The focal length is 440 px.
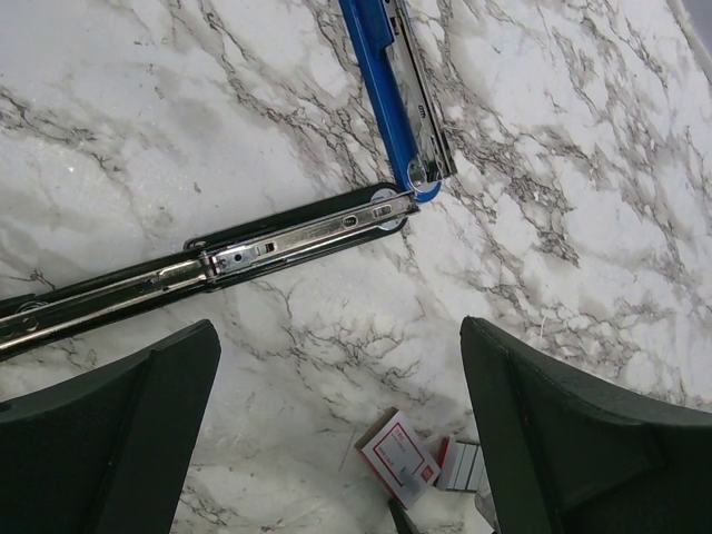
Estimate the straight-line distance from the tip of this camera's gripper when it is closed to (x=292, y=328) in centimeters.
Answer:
13.7

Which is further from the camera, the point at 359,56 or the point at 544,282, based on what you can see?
the point at 544,282

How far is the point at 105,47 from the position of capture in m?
0.222

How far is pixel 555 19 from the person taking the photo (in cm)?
39.1

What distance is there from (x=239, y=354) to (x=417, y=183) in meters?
0.167

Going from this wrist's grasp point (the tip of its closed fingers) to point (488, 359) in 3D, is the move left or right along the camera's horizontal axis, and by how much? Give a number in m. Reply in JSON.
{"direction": "right", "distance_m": 0.042}

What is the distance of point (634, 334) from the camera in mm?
480

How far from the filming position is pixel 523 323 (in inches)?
15.26

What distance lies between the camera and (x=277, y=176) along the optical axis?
0.887 ft

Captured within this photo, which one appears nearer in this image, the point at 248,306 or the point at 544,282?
the point at 248,306

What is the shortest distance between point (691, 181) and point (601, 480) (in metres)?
0.607

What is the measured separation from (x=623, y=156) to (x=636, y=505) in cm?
48.4

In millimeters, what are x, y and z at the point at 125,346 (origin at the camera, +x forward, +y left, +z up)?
(233, 127, -40)

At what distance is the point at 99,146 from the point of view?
0.731ft

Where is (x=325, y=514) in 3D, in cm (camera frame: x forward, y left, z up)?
(29.9, 2.4, -16.7)

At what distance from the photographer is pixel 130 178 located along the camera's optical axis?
0.757ft

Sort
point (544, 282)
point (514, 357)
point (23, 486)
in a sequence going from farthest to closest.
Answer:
point (544, 282), point (514, 357), point (23, 486)

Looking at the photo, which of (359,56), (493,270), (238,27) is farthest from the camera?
(493,270)

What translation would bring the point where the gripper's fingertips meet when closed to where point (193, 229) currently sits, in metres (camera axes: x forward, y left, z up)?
(0.098, 0.088, 0.043)

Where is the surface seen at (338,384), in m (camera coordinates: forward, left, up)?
(0.299, 0.015, -0.076)

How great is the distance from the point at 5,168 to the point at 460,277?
291 mm

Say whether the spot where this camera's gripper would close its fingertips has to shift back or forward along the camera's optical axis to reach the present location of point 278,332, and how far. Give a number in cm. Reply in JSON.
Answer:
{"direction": "forward", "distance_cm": 12.7}

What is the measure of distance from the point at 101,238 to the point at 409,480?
25.9 centimetres

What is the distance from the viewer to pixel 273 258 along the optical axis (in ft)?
0.809

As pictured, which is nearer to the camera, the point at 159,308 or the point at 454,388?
the point at 159,308

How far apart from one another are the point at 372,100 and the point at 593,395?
263mm

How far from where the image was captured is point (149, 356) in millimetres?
105
